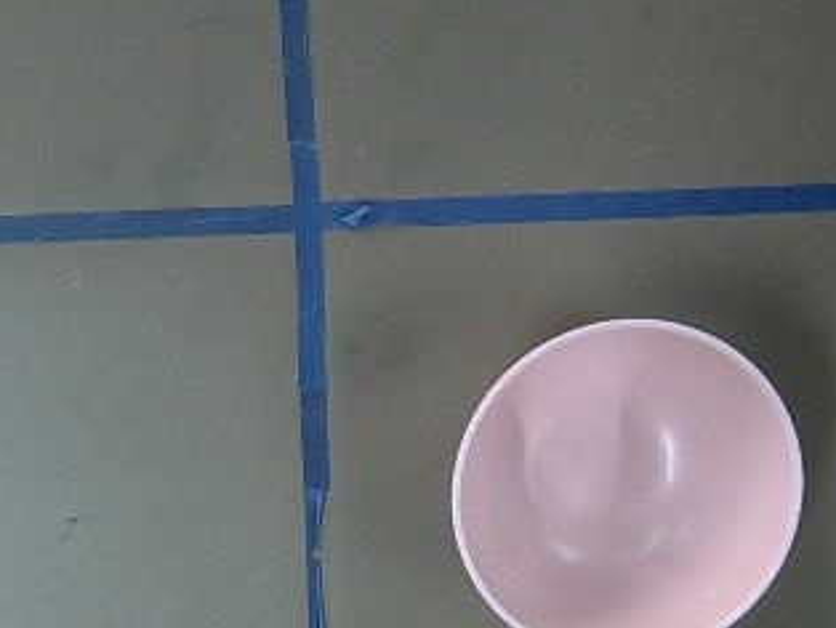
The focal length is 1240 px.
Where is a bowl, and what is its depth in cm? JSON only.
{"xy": [627, 474], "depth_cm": 46.6}
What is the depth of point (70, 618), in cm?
47.1
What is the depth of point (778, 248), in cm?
45.2
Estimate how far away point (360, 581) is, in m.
0.47
